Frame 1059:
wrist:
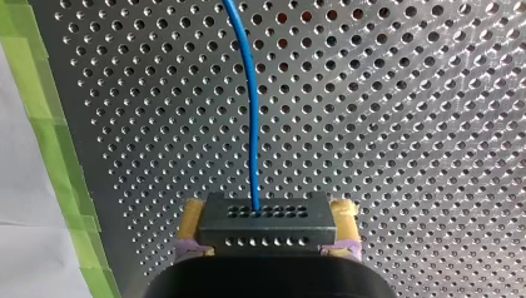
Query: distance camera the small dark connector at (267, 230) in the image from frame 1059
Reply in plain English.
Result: Looks like 0.108 m.
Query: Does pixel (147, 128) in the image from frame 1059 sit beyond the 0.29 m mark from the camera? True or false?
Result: true
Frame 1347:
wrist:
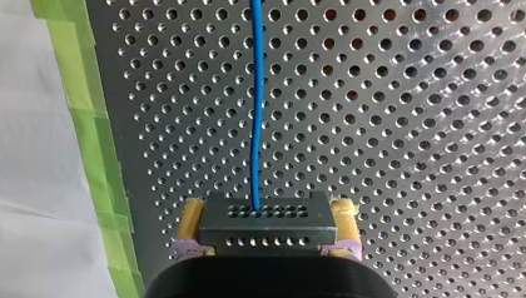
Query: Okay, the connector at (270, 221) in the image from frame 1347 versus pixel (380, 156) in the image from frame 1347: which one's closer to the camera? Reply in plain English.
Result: Going with the connector at (270, 221) in the image from frame 1347.
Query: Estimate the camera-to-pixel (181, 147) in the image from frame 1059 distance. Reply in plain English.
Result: Close to 0.383 m.
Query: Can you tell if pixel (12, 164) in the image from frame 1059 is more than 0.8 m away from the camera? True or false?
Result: false
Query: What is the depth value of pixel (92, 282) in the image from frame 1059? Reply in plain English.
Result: Pixel (92, 282) in the image from frame 1059 sits about 0.514 m away.
